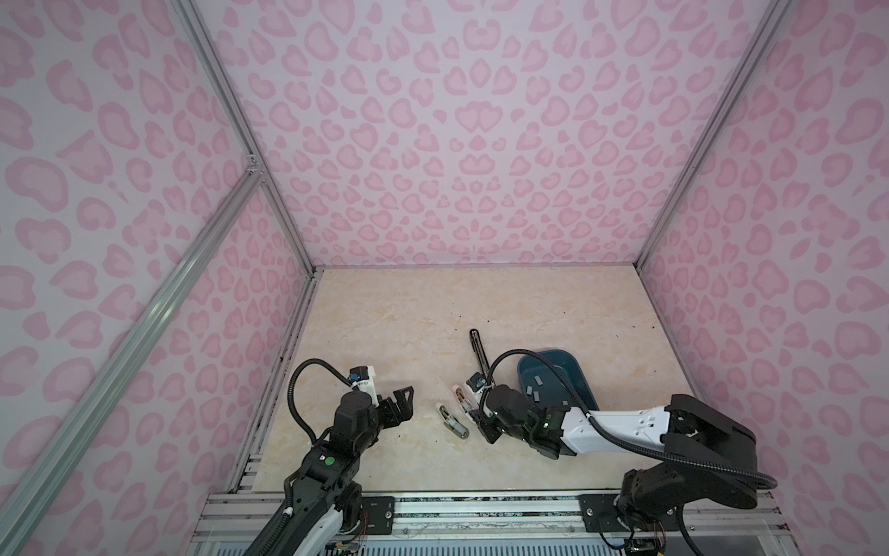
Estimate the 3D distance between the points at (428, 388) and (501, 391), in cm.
32.6
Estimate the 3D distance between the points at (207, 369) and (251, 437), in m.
0.239
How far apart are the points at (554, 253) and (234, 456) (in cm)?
112.9
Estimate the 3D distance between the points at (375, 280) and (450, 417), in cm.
56.8
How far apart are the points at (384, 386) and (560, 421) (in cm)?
52.3
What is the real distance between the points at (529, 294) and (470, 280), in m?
0.204
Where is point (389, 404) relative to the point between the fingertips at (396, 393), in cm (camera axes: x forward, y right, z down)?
-11.3, 0.5, -0.8
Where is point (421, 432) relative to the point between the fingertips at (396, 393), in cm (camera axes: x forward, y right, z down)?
2.9, 5.9, 10.8
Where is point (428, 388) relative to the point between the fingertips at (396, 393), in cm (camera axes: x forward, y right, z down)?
10.5, 7.1, 1.5
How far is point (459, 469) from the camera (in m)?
0.815
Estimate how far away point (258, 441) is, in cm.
87.6
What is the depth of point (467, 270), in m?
1.226
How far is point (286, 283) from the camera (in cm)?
114.2
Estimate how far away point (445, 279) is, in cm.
120.6
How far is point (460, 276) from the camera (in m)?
1.213
